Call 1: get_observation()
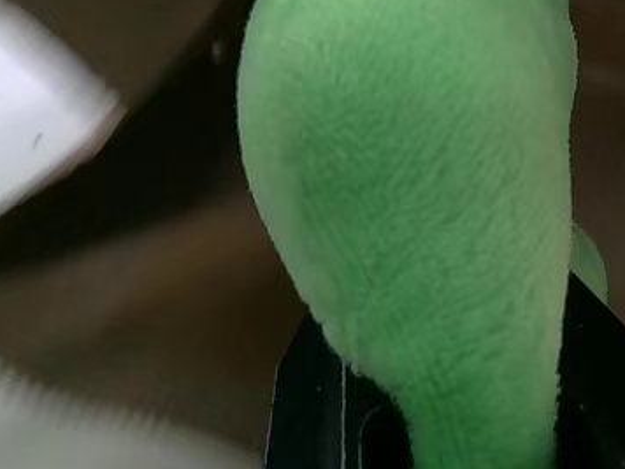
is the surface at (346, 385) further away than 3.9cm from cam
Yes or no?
yes
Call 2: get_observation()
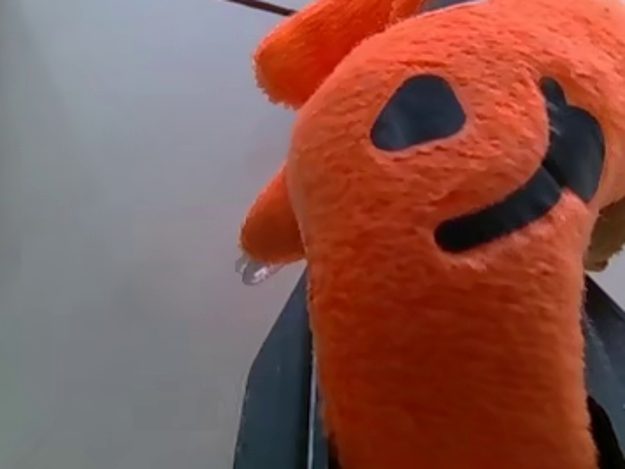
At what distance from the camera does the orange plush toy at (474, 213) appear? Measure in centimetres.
6.1cm
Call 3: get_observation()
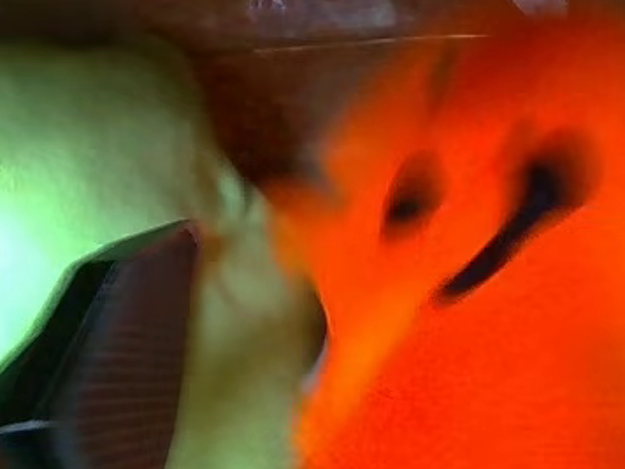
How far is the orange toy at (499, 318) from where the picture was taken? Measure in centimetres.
10.2cm
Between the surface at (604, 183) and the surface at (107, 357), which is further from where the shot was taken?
the surface at (604, 183)
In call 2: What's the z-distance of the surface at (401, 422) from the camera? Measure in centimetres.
6.2cm
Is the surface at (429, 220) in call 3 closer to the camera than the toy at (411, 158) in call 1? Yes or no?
no
